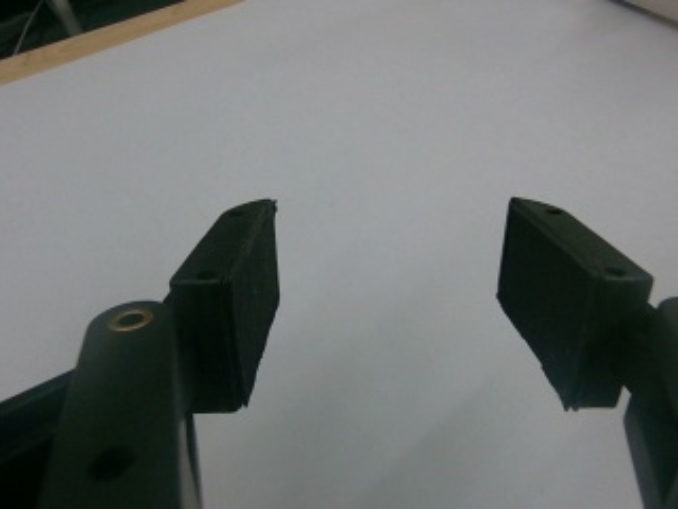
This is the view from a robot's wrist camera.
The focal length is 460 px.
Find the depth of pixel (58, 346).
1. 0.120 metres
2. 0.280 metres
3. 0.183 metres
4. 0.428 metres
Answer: 3
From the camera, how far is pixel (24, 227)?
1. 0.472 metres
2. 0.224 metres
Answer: 2
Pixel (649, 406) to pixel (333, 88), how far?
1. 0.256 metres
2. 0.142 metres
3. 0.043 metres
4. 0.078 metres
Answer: 1
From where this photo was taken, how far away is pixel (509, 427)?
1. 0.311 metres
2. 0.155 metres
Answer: 2
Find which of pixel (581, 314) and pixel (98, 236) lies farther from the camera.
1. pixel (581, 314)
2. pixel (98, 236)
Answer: 2
